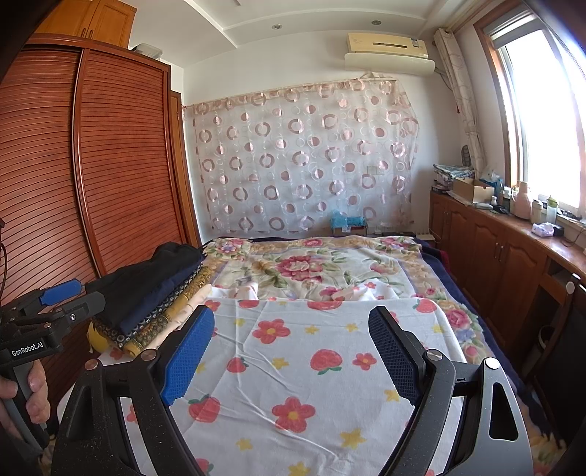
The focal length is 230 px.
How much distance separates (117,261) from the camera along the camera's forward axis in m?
0.844

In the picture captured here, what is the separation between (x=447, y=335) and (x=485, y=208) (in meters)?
1.370

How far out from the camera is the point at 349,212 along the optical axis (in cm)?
205.4

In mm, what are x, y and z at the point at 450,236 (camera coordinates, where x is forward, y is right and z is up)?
(1536, 1280, 119)

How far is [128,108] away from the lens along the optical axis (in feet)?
2.508

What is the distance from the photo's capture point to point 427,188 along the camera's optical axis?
1.830 metres

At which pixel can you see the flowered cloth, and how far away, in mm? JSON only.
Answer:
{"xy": [293, 366], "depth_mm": 318}

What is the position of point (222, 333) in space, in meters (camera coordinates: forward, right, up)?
(0.404, -0.135, -0.157)

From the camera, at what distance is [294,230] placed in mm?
2210

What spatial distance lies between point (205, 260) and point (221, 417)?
3.729 feet

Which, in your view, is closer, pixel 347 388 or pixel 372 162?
pixel 347 388

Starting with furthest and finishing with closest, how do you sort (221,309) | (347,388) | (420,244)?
1. (420,244)
2. (221,309)
3. (347,388)

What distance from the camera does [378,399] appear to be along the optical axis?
0.240m

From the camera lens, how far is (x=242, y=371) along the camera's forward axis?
1.031 ft

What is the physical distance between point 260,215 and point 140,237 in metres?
1.333

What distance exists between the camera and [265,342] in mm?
374

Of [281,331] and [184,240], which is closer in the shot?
[281,331]

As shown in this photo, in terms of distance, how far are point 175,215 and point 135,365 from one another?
4.684ft
